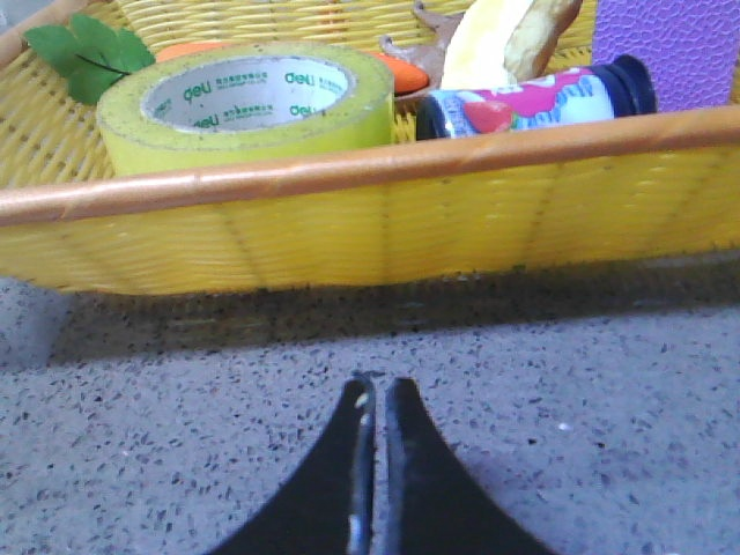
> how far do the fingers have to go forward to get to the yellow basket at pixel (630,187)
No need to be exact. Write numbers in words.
Fifty-one millimetres.
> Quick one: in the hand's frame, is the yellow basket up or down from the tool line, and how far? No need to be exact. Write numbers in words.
Thirty-seven millimetres up.
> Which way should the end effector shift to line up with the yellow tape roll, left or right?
Left.
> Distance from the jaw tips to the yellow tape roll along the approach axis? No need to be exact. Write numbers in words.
One hundred seventy-two millimetres.
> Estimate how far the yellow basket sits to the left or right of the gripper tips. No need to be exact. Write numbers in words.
Sixty-nine millimetres to the right.
